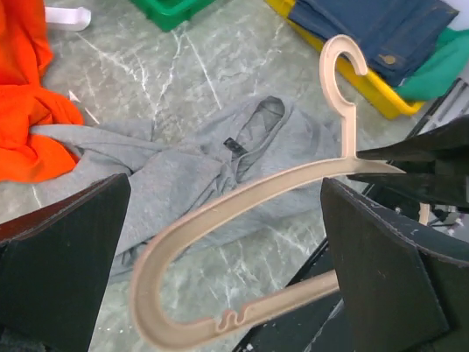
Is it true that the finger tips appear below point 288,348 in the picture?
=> no
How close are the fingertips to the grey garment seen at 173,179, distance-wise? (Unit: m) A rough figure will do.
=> 0.28 meters
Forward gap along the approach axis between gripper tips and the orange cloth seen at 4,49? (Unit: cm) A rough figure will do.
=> 28 centimeters
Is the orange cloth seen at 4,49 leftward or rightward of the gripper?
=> left
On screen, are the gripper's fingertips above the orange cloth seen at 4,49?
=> no
